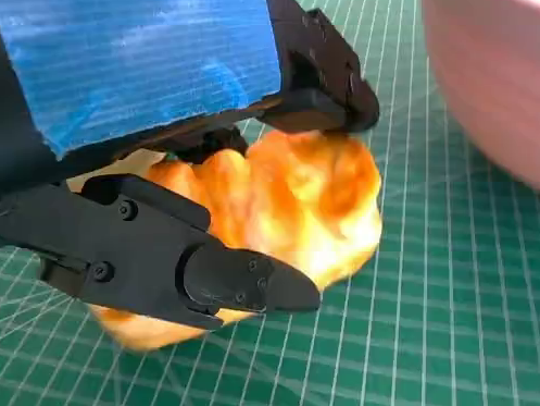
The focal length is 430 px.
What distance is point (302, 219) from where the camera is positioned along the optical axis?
13.9 centimetres

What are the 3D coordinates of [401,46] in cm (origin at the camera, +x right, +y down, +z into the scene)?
(8.7, -10.3, 28.0)

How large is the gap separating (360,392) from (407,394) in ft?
0.05

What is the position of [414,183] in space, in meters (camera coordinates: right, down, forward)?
(0.068, -0.009, 0.196)

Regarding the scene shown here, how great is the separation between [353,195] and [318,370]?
61mm

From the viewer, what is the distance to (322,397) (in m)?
0.14

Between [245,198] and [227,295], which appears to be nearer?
[227,295]

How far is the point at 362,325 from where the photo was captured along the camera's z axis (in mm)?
152

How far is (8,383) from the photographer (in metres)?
0.15

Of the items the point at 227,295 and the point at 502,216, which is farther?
the point at 502,216

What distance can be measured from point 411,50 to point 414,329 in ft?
0.64

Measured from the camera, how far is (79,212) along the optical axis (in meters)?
0.08

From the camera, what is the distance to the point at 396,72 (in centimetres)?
26.0

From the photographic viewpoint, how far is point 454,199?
188mm

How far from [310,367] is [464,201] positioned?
4.03 inches

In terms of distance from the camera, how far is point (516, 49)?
118mm

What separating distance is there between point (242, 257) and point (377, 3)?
11.31 inches

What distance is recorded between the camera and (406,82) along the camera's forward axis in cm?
25.2

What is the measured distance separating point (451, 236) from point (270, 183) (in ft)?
0.28

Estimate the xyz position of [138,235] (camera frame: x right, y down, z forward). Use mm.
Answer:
(-26, 7, 85)

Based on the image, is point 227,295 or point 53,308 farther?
point 53,308
